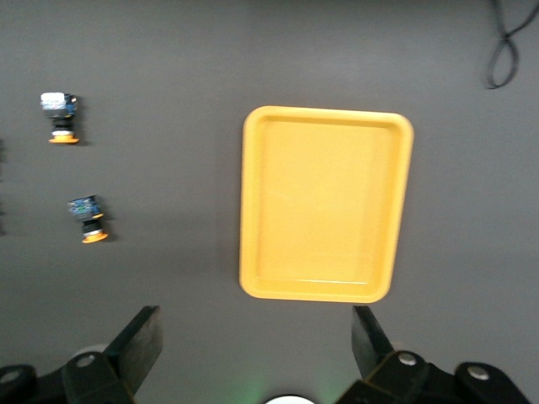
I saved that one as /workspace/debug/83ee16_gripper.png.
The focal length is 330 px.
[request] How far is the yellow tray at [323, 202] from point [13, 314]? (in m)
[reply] 0.642 m
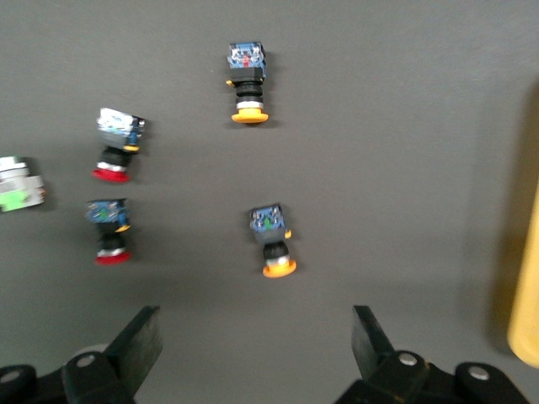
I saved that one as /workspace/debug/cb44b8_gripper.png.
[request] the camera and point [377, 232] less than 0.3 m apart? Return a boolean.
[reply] false
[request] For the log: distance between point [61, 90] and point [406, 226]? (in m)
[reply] 0.434 m
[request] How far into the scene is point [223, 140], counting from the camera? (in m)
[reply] 0.375 m
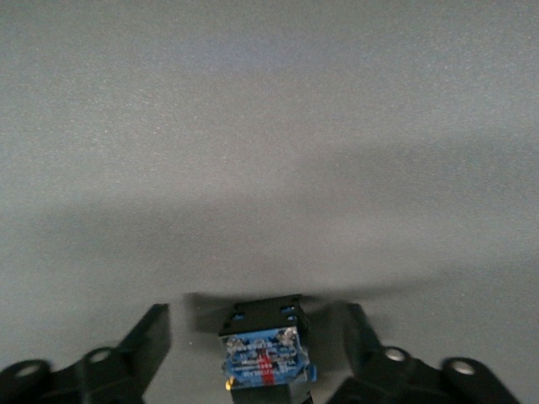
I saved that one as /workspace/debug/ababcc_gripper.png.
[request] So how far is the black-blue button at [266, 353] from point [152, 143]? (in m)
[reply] 0.103 m
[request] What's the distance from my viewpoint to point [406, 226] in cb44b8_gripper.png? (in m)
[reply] 0.375 m
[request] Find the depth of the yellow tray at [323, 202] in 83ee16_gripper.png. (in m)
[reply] 0.569 m
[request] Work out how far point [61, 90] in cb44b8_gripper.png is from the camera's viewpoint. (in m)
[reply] 0.379 m
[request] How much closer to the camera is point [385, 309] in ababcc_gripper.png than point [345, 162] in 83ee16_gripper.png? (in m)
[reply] 0.400 m
